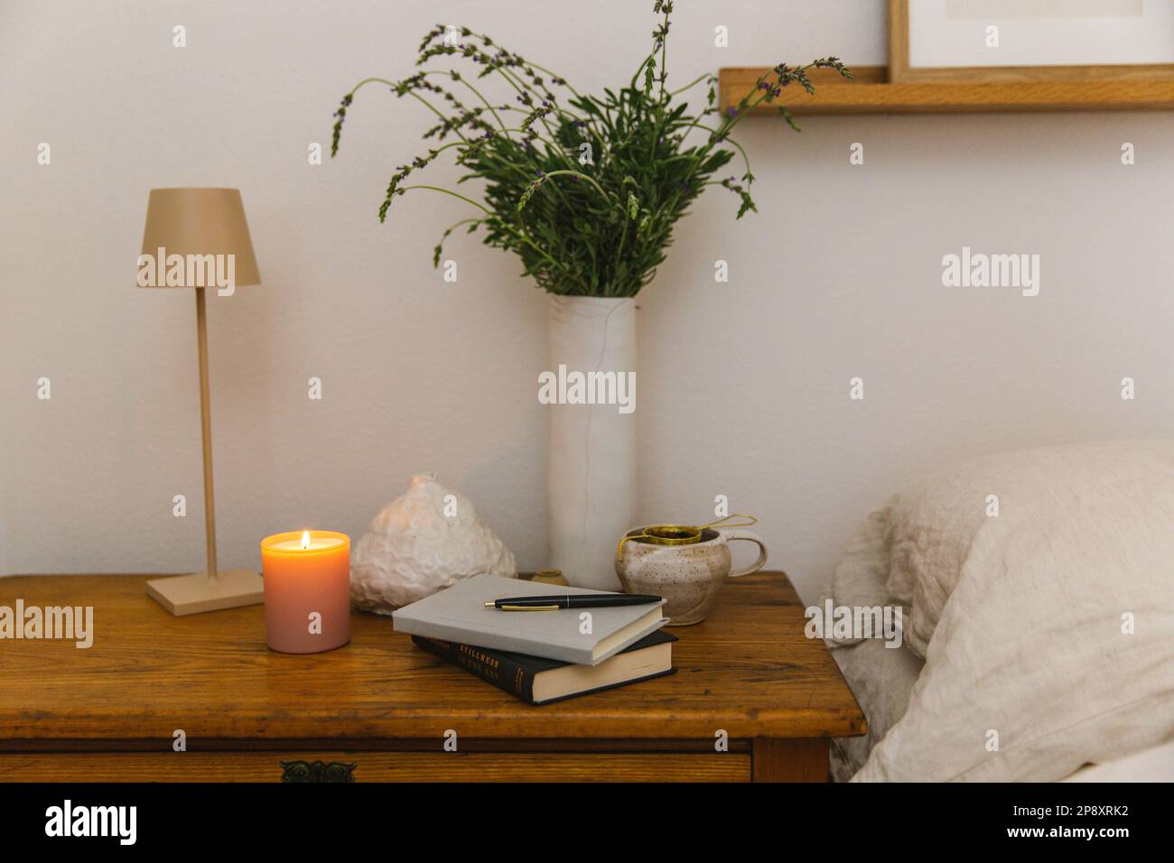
Q1. At what distance from the camera does the beige cordless table lamp near (x=200, y=265) appear?
A) 8.8ft
B) 6.1ft
C) 4.2ft
A1. C

Q2. I'd like the distance from the camera to the speckled ceramic mug near (x=684, y=570).
A) 2.4ft
B) 6.8ft
C) 4.0ft
D) 11.5ft
A2. C

Q3. Find the distance between the gray notebook near (x=525, y=627) and the camera.
A) 3.8ft
B) 6.6ft
A3. A

Q4. The black and gold pen near (x=572, y=602): more than 7ft from the lens or not?
A) Yes
B) No
A4. B

Q5. How far from the camera would you say the white ceramic vase near (x=591, y=438) is?
A) 8.5ft
B) 4.3ft
C) 16.7ft
D) 2.2ft
A5. B

Q6. Can you tell how far the white textured decorative object near (x=423, y=549) is from the camera?
A) 4.2ft
B) 10.0ft
C) 6.5ft
A6. A

Q7. Given 1.5ft, is point (x=1037, y=724) nearer the camera than that?
A) Yes
B) No
A7. B

